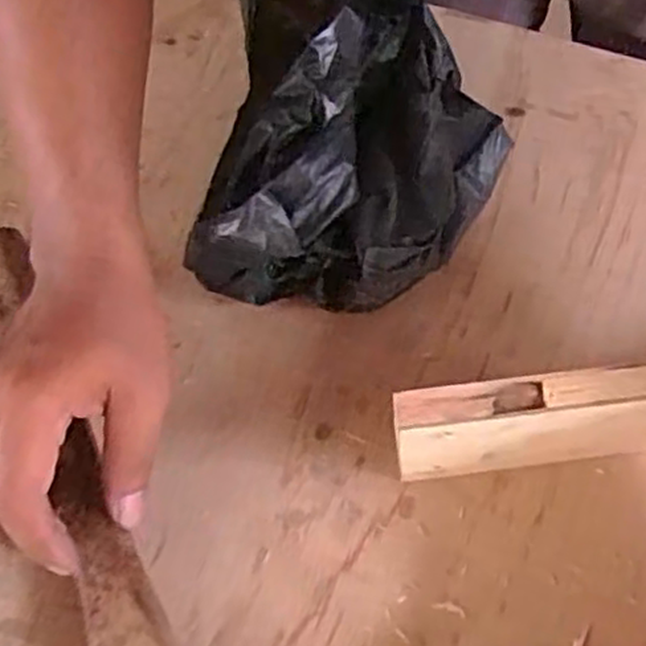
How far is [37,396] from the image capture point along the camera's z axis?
14.23 inches

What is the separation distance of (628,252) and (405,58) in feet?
0.581

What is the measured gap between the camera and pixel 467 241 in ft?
1.595

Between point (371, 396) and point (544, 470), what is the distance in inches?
3.94

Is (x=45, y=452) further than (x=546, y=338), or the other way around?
(x=546, y=338)

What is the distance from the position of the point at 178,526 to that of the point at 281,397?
8.3 centimetres

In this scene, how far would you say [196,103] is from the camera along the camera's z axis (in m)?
0.561

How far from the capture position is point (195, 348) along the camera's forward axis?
0.471 metres

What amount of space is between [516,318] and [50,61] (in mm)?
282

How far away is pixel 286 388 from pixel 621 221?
8.94 inches

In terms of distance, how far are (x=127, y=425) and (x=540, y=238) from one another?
0.259 metres

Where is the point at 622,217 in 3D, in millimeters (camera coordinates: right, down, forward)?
(187, -65, 485)

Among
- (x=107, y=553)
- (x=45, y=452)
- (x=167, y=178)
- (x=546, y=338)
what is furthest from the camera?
(x=167, y=178)

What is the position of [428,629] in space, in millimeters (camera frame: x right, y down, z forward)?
(51, 143, 399)

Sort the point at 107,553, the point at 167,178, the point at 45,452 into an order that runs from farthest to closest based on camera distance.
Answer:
the point at 167,178 → the point at 107,553 → the point at 45,452

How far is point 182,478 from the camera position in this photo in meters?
0.443

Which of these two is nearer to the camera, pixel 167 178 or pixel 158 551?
pixel 158 551

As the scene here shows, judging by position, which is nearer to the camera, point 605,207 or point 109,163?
point 109,163

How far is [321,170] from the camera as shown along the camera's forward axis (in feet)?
1.364

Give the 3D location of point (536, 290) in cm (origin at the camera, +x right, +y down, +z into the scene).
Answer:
(12.6, -2.0, 46.8)

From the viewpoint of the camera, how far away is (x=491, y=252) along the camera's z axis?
48.3 cm

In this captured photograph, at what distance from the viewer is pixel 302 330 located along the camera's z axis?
18.70 inches

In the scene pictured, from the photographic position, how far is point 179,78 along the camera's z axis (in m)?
0.562
